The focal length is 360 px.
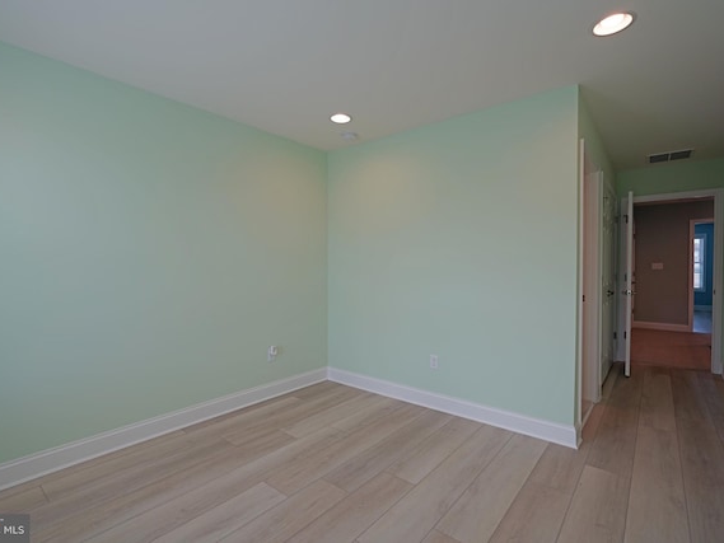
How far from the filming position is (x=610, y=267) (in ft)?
14.0

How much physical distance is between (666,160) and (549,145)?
2889 millimetres

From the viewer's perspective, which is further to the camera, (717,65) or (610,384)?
(610,384)

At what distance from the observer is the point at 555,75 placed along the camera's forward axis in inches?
91.6

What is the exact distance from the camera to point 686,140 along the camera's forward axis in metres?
3.60

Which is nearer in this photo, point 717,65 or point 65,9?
point 65,9

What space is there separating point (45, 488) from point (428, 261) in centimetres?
294

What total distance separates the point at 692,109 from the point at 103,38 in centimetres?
403

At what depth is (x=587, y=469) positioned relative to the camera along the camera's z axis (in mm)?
2236

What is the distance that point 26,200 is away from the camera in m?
1.99

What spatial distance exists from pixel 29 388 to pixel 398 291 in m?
2.69

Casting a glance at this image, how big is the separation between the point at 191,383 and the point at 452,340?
212 centimetres

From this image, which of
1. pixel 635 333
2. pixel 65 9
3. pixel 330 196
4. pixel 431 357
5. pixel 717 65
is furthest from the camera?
pixel 635 333

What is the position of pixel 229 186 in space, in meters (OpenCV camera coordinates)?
(-1.11, -0.71, 2.98)

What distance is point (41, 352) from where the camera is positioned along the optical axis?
206cm

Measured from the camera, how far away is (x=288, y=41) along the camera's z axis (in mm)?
1935

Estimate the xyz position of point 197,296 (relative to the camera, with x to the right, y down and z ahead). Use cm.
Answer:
(-129, 20, 280)

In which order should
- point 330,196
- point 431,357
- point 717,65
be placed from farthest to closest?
point 330,196 → point 431,357 → point 717,65

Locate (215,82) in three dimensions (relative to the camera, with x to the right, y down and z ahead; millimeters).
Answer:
(-972, -1254, 2364)

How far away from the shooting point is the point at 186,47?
77.7 inches

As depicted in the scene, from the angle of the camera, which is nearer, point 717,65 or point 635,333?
point 717,65

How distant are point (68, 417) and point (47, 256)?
39.1 inches

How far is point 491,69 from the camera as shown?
225 cm
